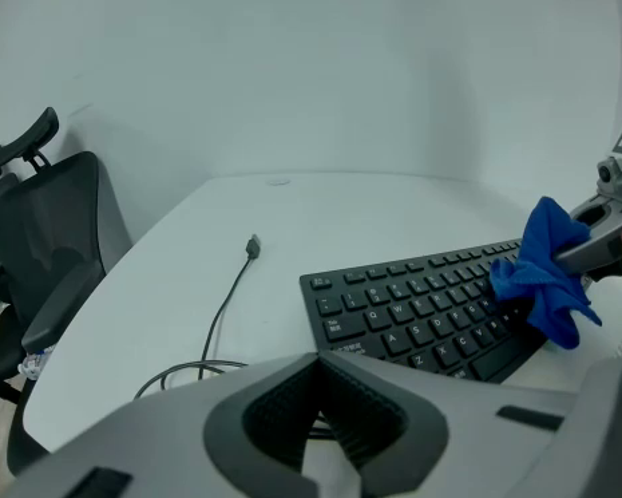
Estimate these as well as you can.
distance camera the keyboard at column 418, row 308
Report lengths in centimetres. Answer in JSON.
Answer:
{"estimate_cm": 13.1}
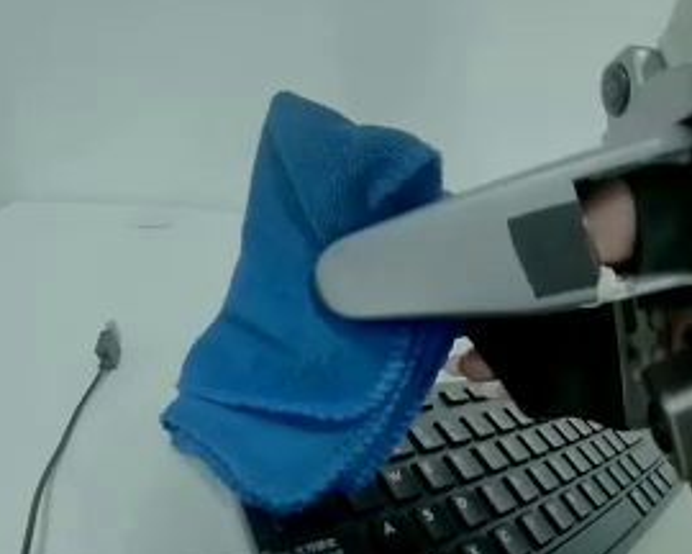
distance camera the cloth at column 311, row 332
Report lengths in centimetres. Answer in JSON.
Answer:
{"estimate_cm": 12.3}
